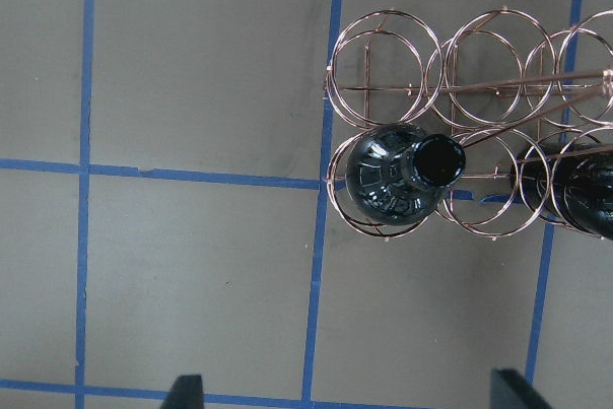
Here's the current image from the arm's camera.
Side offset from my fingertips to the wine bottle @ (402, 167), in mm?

right: 38

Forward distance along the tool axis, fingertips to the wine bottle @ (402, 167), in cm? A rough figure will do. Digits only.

10

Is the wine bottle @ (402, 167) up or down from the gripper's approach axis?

up

